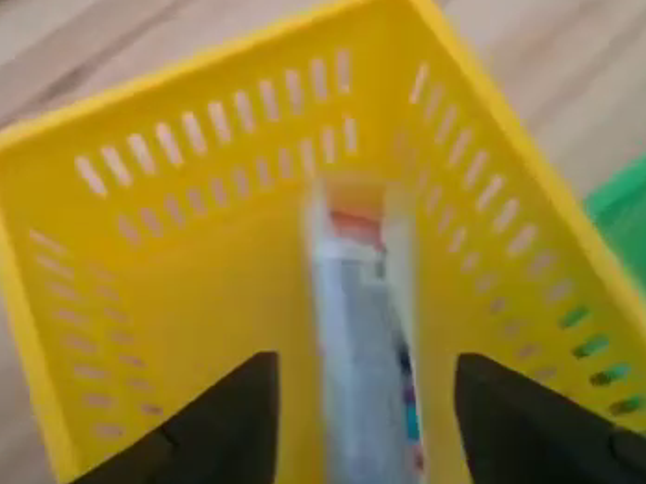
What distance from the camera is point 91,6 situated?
0.743 ft

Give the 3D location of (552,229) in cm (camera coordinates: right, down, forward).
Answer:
(4.8, -0.3, 12.7)

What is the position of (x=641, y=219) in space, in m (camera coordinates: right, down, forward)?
(0.078, -0.005, 0.148)

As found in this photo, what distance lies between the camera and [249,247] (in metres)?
0.183

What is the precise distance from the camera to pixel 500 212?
0.139m

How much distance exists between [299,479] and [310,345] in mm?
37

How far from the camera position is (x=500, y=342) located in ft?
0.505

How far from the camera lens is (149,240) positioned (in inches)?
6.74

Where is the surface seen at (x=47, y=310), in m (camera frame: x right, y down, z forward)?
(-0.058, 0.015, 0.126)

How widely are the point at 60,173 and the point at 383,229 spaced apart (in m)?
0.083

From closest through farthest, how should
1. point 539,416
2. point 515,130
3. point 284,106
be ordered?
1. point 539,416
2. point 515,130
3. point 284,106

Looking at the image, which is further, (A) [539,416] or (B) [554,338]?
(B) [554,338]

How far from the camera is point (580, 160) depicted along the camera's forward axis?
196 millimetres

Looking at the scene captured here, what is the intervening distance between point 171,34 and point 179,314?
0.107 meters

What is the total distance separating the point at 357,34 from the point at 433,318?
0.078 m

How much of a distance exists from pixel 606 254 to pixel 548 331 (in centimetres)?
2.4

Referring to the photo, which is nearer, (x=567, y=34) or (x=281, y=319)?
(x=281, y=319)

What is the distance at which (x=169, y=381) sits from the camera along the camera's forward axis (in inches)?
6.48

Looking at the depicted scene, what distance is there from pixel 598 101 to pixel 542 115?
20 mm

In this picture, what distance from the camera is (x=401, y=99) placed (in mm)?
162

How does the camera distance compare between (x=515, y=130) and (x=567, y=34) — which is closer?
(x=515, y=130)

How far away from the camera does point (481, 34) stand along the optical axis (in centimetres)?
21.7

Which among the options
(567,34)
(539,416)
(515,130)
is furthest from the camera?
(567,34)
